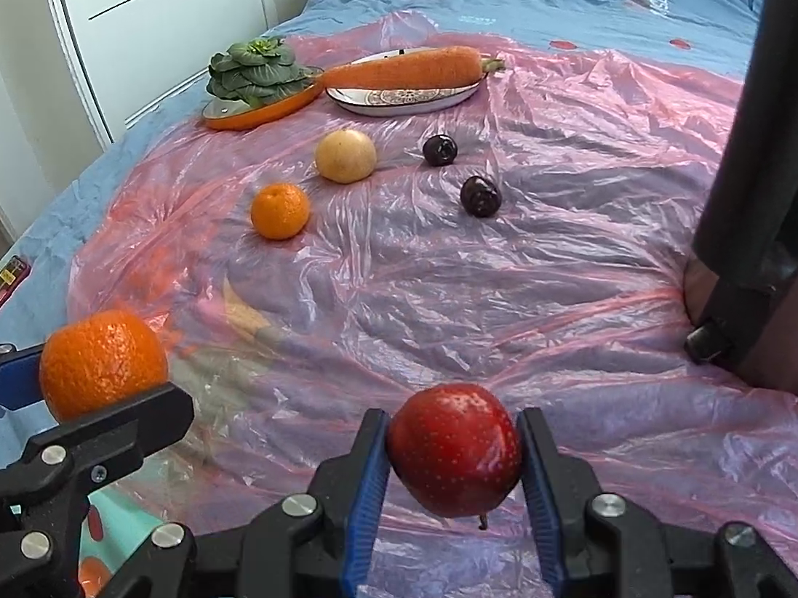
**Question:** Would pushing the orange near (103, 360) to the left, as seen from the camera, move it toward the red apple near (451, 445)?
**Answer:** no

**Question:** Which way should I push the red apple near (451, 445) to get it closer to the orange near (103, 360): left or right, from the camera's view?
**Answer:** left

